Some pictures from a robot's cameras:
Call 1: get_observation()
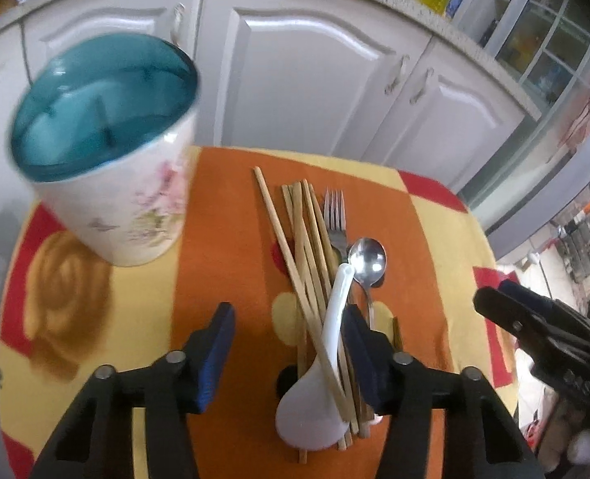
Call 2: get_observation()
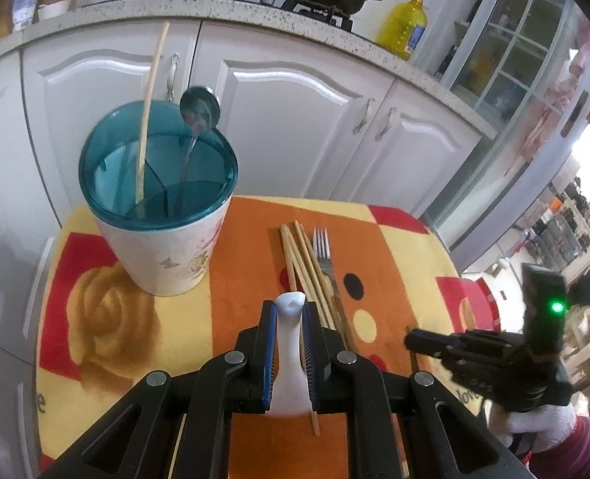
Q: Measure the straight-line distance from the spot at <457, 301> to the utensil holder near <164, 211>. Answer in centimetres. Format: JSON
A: {"answer_cm": 43.9}
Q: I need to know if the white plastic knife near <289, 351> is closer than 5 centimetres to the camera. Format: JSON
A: {"answer": false}
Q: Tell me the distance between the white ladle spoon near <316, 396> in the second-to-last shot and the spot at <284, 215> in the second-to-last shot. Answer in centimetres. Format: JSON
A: {"answer_cm": 15.6}
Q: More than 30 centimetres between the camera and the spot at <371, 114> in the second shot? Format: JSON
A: {"answer": true}
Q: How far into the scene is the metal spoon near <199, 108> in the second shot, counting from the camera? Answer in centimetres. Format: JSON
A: {"answer_cm": 17.3}
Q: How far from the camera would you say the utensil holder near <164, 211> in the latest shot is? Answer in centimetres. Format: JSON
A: {"answer_cm": 18.7}
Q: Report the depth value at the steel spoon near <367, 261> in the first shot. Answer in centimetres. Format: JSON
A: {"answer_cm": 20.9}
